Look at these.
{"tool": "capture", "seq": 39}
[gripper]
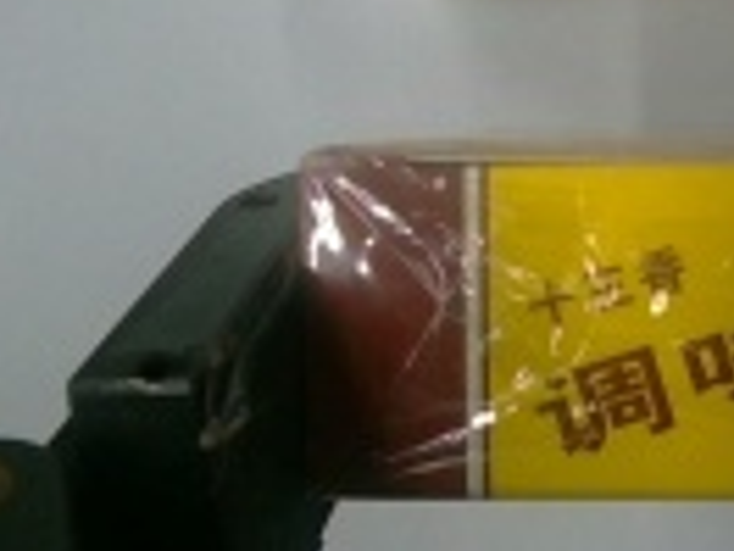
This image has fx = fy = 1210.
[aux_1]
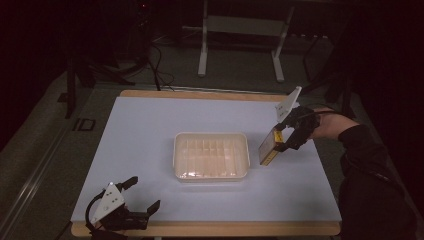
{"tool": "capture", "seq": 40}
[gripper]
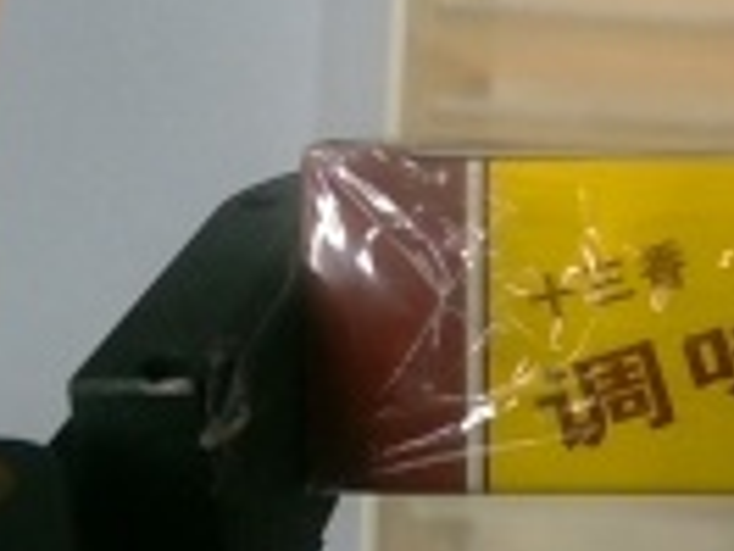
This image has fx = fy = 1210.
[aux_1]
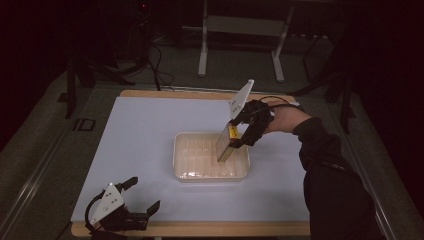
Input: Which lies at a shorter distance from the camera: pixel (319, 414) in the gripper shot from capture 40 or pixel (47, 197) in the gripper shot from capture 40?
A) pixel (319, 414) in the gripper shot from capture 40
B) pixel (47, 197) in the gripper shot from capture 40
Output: A
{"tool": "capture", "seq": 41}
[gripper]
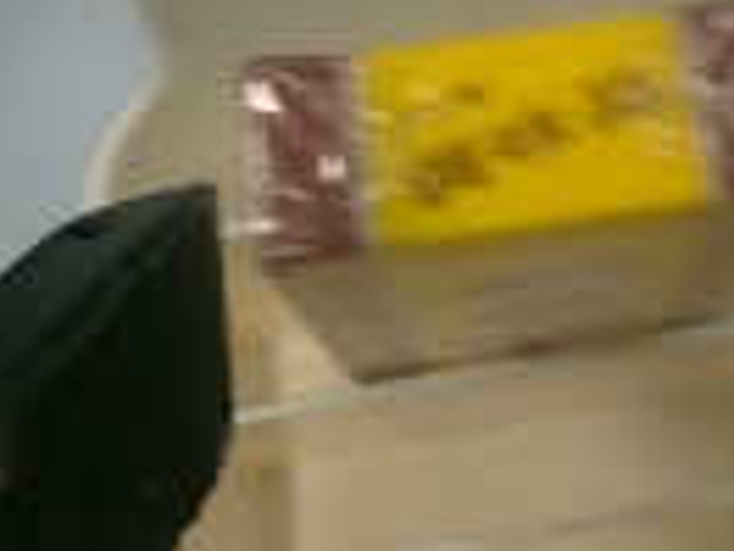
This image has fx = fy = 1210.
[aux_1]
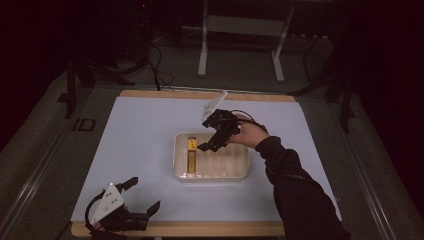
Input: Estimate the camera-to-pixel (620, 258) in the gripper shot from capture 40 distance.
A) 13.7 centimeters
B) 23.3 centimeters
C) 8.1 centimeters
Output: C
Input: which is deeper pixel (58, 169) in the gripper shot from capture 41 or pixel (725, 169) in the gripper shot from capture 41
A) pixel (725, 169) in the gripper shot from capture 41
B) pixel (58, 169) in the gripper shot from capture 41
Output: B
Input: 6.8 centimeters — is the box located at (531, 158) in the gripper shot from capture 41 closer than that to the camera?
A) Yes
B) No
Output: B
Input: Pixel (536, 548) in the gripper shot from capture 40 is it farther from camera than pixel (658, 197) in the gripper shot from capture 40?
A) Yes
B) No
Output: A
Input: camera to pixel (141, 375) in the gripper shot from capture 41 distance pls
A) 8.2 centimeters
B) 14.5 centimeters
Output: A
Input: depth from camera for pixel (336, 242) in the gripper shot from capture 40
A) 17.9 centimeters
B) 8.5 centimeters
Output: B
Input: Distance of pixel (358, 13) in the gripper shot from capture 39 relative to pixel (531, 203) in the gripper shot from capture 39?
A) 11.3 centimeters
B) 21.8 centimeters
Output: B
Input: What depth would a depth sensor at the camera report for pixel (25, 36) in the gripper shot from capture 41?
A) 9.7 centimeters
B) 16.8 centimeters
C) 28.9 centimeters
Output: C
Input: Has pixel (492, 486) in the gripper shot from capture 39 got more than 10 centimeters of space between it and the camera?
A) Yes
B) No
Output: B
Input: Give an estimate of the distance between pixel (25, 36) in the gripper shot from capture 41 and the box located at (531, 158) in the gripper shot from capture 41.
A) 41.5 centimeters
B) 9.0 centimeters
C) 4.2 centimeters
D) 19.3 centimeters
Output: D
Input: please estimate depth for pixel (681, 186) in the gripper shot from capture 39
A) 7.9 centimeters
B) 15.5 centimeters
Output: A
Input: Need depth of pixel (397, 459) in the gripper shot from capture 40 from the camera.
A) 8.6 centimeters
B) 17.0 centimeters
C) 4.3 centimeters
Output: A
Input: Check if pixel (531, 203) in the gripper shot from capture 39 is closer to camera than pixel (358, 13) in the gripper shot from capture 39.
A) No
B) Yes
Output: B
